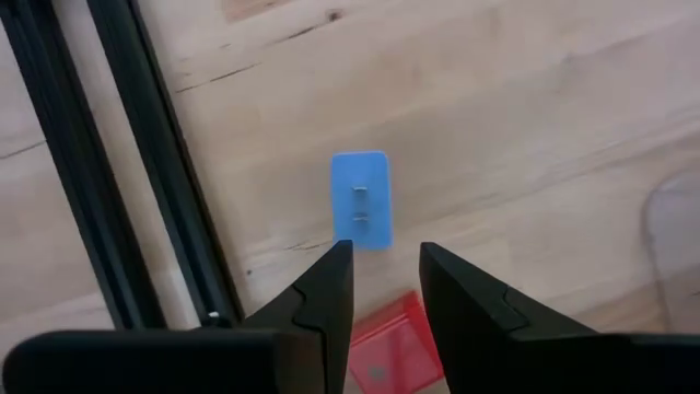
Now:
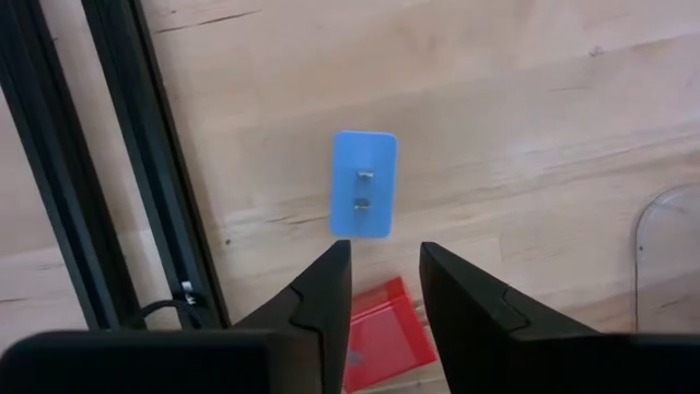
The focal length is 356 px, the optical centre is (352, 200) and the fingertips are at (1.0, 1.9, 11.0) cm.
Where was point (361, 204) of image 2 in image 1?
[359, 216]
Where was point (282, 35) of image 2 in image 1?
[282, 82]
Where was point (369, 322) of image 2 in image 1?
[388, 335]
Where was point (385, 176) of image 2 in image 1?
[380, 190]
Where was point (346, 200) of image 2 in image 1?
[346, 216]
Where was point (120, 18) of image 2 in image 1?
[145, 85]
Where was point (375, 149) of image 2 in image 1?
[368, 166]
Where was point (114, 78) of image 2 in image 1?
[141, 137]
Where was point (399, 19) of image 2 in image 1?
[384, 54]
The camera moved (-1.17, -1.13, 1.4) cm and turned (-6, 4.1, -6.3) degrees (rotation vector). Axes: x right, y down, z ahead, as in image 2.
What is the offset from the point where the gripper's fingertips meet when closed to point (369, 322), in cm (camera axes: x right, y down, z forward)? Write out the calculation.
Same point in image 1: (388, 335)
Lens distortion: small
Corrected for the turn = (388, 335) rotated by (6, -4.1, 6.3) degrees = (349, 295)
Disparity in y = 295 - 322 = -27 px
Pixels from centre = 295 - 200 = 95 px
Depth = (focal length · move down - pixels from centre · move ahead) / disparity = (356 · (-1.13) - 95 · 1.4) / (-27) = (-402.28 - 133) / (-27) = -535.28 / (-27) = 19.8 cm
Right of the camera = (x - centre x) · depth / focal length = (369 - 352) · 19.8 / 356 = 0.9 cm
Down from the camera = (y - centre y) · depth / focal length = (322 - 200) · 19.8 / 356 = 6.8 cm
From the fingertips = (right, down, depth) - fingertips = (0.9, 6.8, 19.8) - (1.0, 1.9, 11.0) = (-0.1, 4.9, 8.8) cm
Between the fingers? no
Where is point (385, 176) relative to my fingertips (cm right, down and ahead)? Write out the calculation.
Same point in image 1: (380, 190)
Lens distortion: small
Corrected for the turn = (380, 190) rotated by (6, -4.1, 6.3) degrees = (358, 154)
Disparity in x = 358 - 385 = -27 px
Pixels from centre = 358 - 352 = 6 px
Depth = (focal length · move right - pixels from centre · move ahead) / disparity = (356 · (-1.17) - 6 · 1.4) / (-27) = (-416.52 - 8.4) / (-27) = -424.92 / (-27) = 15.7 cm
Right of the camera = (x - centre x) · depth / focal length = (385 - 352) · 15.7 / 356 = 1.5 cm
Down from the camera = (y - centre y) · depth / focal length = (176 - 200) · 15.7 / 356 = -1.1 cm
From the fingertips = (right, down, depth) - fingertips = (1.5, -1.1, 15.7) - (1.0, 1.9, 11.0) = (0.5, -3.0, 4.7) cm
Between the fingers? no
